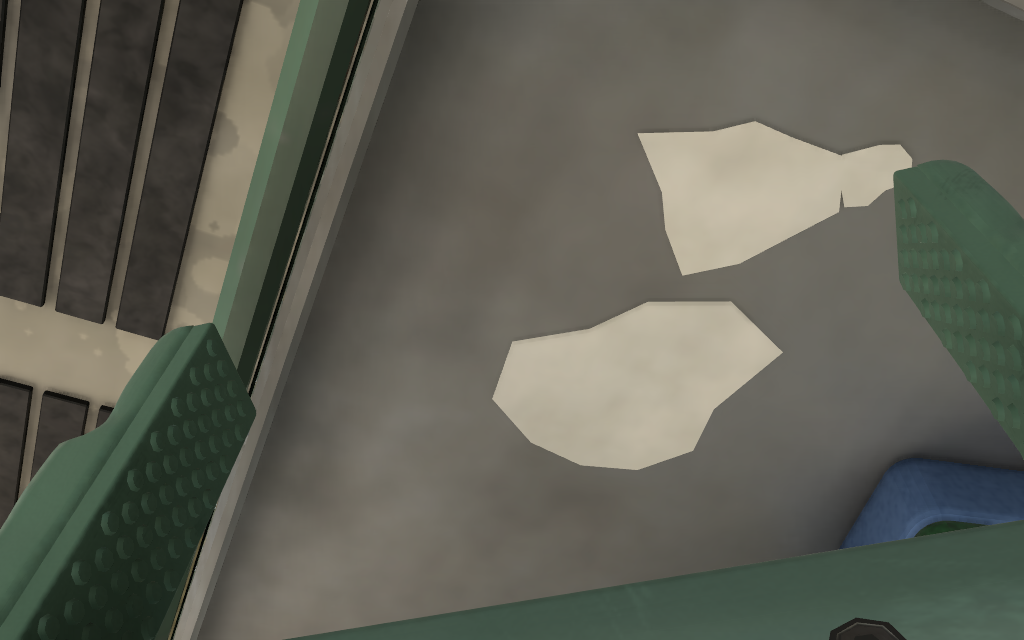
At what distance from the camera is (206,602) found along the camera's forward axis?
254mm

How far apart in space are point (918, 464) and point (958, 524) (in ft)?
0.07

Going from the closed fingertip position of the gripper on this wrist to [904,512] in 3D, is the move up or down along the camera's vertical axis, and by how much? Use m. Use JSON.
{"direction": "down", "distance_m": 0.056}

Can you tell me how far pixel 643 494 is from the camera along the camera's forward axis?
27.4 centimetres

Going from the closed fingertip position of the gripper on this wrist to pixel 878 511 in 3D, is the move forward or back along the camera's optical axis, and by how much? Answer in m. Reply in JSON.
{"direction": "forward", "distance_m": 0.116}

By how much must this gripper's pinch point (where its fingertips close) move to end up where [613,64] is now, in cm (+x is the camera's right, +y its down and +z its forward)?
(1.6, -5.1, 4.3)

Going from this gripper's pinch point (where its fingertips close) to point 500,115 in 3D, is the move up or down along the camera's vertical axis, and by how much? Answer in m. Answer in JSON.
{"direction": "up", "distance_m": 0.042}

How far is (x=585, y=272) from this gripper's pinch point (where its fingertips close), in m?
0.07

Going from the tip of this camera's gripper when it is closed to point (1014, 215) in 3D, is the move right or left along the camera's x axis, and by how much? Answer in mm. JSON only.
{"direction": "right", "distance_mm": 59}

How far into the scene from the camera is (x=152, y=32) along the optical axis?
0.97 metres

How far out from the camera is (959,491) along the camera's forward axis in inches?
10.08

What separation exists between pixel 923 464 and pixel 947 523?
0.02 meters

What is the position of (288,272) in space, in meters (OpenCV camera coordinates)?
(-0.256, -0.054, 1.058)

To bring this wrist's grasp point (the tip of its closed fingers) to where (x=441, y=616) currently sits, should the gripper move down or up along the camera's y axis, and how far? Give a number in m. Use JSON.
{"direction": "down", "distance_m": 0.025}

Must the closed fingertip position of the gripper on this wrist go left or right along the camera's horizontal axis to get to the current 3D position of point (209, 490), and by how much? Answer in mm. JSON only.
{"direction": "left", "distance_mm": 52}

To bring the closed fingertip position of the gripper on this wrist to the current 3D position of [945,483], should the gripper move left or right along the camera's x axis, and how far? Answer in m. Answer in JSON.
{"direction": "right", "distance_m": 0.115}

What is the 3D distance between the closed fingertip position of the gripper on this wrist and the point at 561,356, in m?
0.09

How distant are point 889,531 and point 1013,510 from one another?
0.108 ft

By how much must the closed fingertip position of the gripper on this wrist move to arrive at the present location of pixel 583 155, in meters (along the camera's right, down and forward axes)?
(0.010, -0.034, 0.055)

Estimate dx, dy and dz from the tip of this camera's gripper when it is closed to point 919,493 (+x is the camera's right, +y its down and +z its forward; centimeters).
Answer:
(10.7, 5.1, 10.2)
